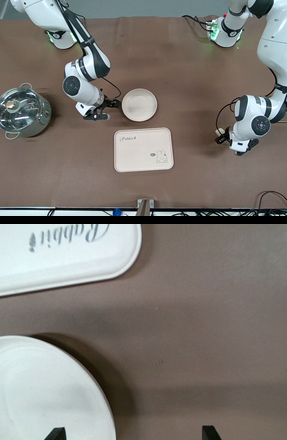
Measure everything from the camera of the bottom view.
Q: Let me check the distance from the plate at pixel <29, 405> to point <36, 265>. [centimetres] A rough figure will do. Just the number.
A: 16
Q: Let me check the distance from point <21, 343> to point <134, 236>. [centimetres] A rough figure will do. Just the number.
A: 16
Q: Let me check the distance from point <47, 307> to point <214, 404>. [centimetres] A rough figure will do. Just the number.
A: 19
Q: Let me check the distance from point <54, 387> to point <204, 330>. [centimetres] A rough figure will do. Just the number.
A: 17
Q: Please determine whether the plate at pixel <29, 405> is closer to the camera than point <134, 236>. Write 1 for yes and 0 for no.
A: 0
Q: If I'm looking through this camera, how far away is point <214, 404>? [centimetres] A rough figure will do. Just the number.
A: 22
